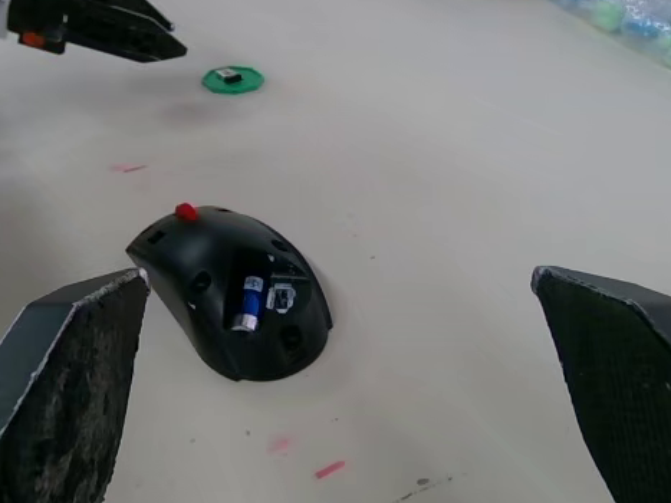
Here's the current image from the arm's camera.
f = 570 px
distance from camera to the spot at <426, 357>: 23.1 centimetres
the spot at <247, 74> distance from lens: 45.1 centimetres
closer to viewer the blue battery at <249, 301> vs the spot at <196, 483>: the spot at <196, 483>
